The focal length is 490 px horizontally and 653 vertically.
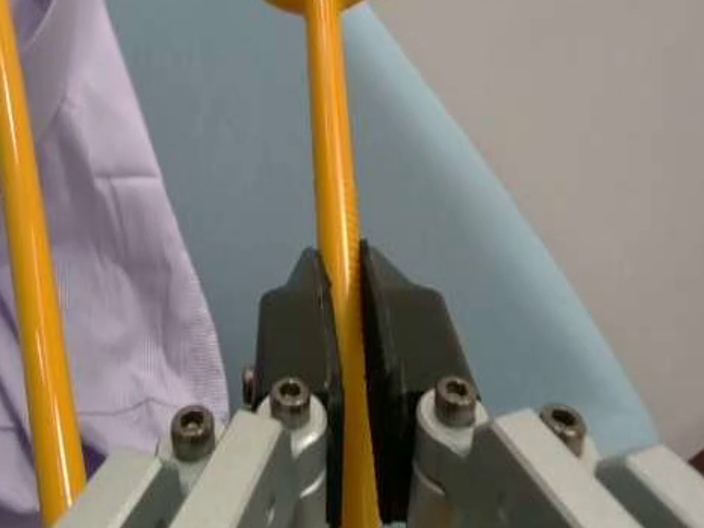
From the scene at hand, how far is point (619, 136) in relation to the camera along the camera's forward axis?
545mm

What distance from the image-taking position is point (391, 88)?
1.856ft

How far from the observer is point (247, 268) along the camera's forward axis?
59.6 cm

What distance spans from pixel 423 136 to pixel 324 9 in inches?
15.87

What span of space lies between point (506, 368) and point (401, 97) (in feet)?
0.811

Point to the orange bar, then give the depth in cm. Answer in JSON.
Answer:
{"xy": [338, 223], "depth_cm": 14.2}

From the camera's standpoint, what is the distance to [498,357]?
540 millimetres

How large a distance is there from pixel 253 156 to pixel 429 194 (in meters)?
0.208

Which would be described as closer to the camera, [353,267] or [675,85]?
[353,267]

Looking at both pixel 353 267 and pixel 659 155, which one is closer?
pixel 353 267

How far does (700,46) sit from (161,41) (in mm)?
582

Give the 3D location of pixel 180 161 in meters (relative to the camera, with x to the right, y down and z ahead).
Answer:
(-0.215, -0.097, 0.603)

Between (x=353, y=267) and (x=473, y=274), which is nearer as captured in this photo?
(x=353, y=267)

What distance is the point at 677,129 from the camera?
535mm

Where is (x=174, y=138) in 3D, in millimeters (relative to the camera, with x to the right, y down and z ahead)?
(-223, -119, 602)

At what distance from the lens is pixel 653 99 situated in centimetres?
53.8

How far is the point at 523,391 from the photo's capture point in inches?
21.04

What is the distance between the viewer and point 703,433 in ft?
1.796
